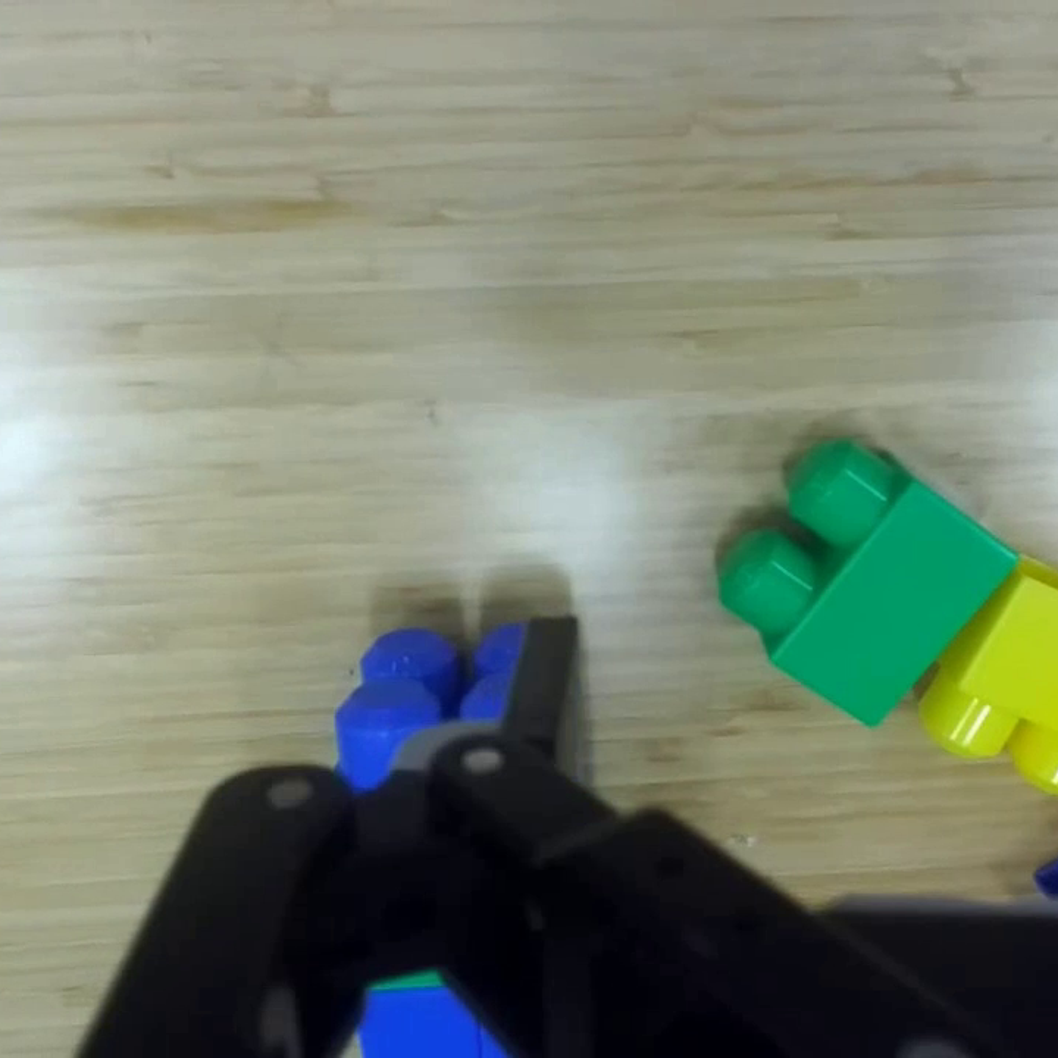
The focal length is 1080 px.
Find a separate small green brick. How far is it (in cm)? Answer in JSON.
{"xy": [855, 604], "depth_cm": 29.0}
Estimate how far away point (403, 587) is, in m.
0.314
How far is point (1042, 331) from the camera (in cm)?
30.1
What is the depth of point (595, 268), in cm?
28.7
